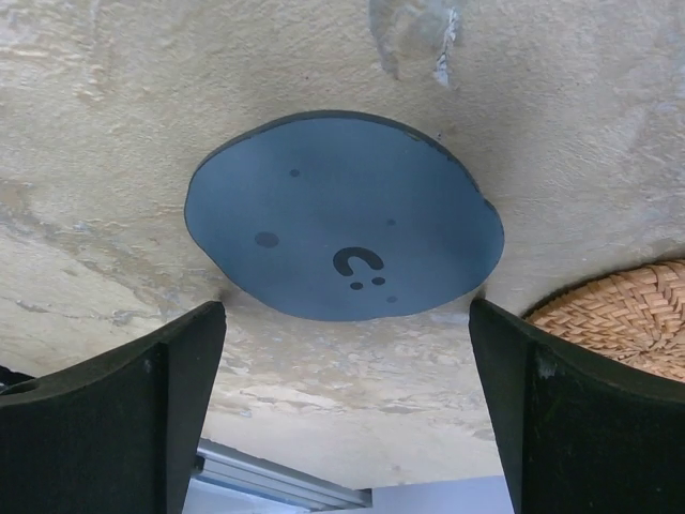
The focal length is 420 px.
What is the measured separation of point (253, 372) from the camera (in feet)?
0.65

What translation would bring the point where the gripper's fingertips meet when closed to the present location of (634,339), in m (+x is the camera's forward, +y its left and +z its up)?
(0.003, -0.105, -0.013)

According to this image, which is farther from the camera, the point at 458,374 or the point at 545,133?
the point at 458,374

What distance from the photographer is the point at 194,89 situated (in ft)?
0.29

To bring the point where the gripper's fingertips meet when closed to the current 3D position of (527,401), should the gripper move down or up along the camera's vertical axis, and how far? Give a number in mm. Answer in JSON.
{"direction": "down", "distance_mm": 18}

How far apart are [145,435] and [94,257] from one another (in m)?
0.07

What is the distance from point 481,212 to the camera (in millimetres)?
111

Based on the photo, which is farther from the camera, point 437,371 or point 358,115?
point 437,371

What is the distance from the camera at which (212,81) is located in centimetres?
8.6

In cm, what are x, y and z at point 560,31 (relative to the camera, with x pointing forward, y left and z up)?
(7.6, -3.9, 4.2)

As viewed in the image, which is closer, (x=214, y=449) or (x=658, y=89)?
(x=658, y=89)

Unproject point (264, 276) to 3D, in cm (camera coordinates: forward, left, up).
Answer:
(13.6, 2.7, -0.5)

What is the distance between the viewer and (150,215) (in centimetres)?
11.8

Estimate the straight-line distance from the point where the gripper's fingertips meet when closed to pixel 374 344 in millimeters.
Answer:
31

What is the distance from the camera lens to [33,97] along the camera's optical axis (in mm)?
91

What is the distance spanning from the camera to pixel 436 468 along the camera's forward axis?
32.8 centimetres

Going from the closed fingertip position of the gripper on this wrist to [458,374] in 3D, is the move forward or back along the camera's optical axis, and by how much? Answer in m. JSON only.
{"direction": "forward", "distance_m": 0.043}

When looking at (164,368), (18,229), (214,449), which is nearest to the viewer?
(164,368)

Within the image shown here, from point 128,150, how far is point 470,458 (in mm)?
301

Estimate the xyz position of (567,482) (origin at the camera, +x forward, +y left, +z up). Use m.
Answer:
(0.083, -0.043, -0.044)

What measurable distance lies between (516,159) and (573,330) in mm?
79

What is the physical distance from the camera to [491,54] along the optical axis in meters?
0.08

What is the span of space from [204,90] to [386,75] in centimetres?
3.8

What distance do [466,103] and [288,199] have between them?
49mm

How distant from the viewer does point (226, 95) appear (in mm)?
89

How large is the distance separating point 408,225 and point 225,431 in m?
0.22

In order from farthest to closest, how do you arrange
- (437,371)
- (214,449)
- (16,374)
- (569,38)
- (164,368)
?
(214,449), (16,374), (437,371), (164,368), (569,38)
